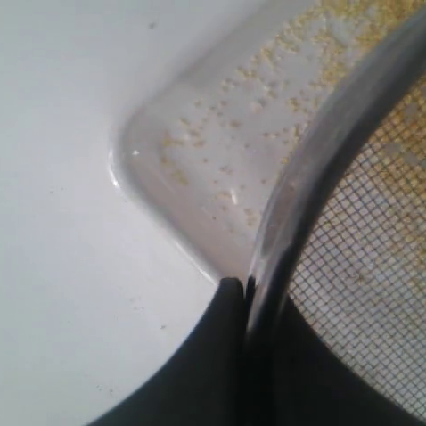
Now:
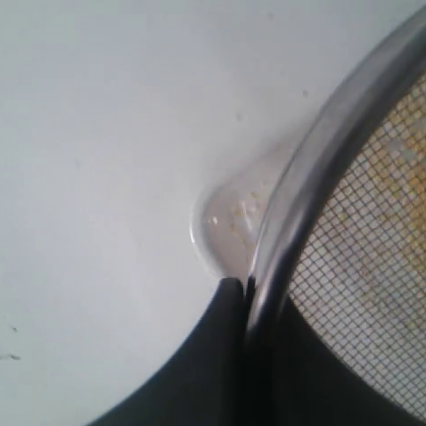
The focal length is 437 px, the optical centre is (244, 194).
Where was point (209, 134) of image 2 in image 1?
[116, 46]
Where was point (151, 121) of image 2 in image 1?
[37, 34]
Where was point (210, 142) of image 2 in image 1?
[119, 56]
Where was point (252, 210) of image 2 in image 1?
[185, 138]
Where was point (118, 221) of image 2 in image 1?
[17, 167]
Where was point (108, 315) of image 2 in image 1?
[24, 279]
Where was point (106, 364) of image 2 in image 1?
[32, 334]
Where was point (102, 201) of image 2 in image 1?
out of view
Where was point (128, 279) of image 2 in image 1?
[42, 236]
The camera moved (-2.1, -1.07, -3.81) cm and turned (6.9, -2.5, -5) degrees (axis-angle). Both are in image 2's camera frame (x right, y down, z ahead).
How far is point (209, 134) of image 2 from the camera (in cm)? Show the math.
In image 1: (116, 46)
Lens distortion: small
With the camera's turn undone = (116, 46) rotated by (-6.9, 2.5, 5) degrees = (151, 95)
Disparity in x = 151 − 209 = -58 px
Pixels from centre = 151 − 244 = -93 px
Depth = (focal length × move right − pixels from centre × move ahead) ÷ disparity = (437 × (-2.1) − (-93) × (-3.81)) ÷ (-58) = (-917.7 − 354.33) ÷ (-58) = -1272.03 ÷ (-58) = 21.9 cm
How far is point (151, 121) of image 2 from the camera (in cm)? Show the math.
In image 1: (37, 34)
Lens distortion: small
With the camera's turn undone = (37, 34) rotated by (-6.9, 2.5, 5) degrees = (79, 78)
Disparity in x = 79 − 151 = -72 px
Pixels from centre = 79 − 244 = -165 px
Depth = (focal length × move right − pixels from centre × move ahead) ÷ disparity = (437 × (-2.1) − (-165) × (-3.81)) ÷ (-72) = (-917.7 − 628.65) ÷ (-72) = -1546.35 ÷ (-72) = 21.5 cm
